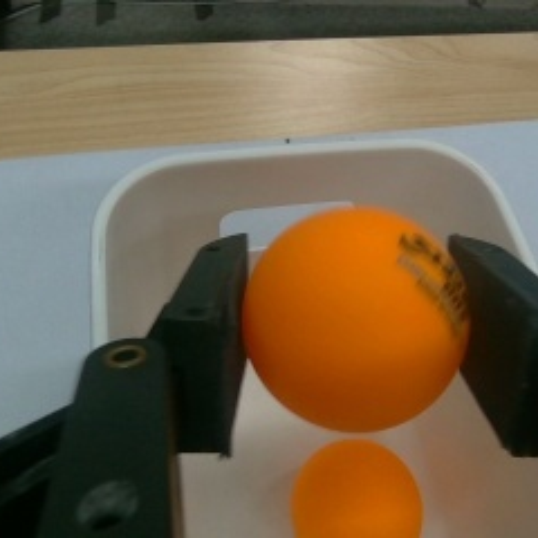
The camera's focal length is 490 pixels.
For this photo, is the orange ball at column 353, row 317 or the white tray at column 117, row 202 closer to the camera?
The orange ball.
